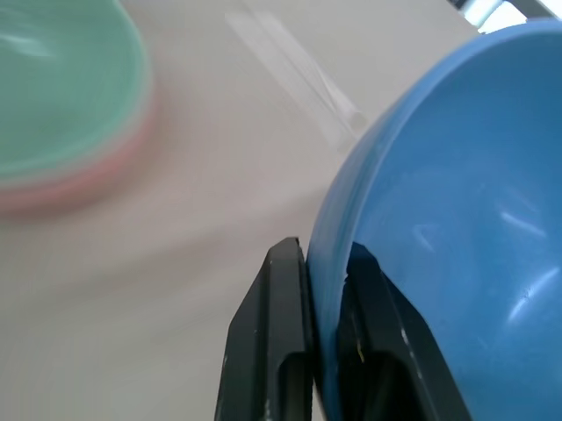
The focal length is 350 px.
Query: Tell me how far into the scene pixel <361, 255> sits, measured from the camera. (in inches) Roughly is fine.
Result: About 3in
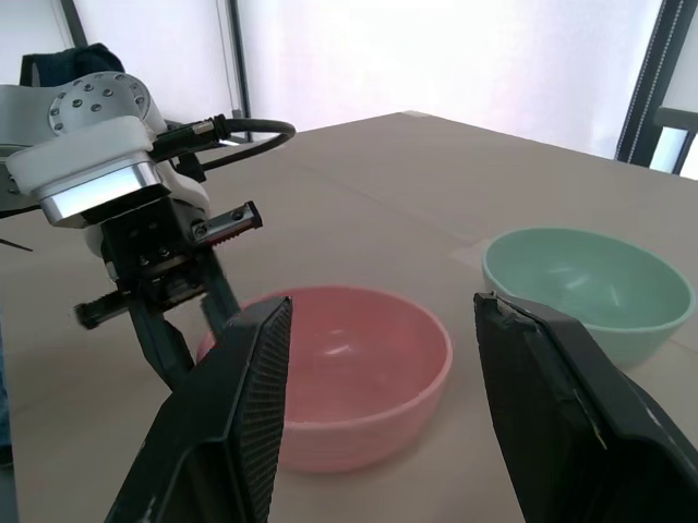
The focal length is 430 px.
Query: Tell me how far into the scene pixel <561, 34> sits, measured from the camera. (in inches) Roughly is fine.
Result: About 34in
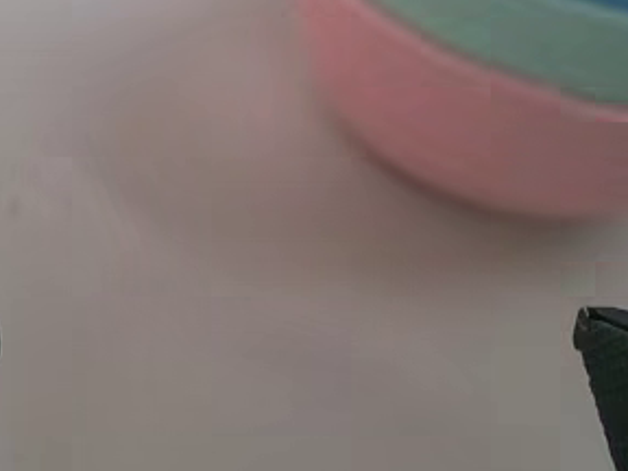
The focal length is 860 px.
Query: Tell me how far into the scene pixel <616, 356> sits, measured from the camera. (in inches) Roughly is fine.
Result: About 4in
